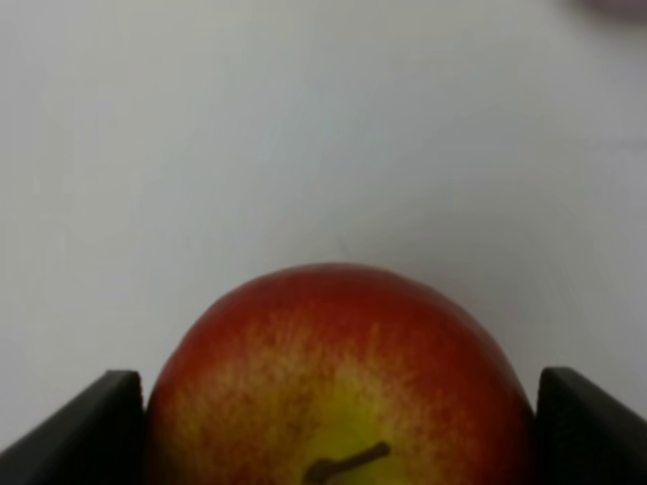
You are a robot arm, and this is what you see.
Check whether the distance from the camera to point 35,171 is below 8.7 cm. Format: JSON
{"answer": false}
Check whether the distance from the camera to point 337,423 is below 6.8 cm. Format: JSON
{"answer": false}
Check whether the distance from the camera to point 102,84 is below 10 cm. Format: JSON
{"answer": false}
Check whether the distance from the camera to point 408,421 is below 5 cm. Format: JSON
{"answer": false}
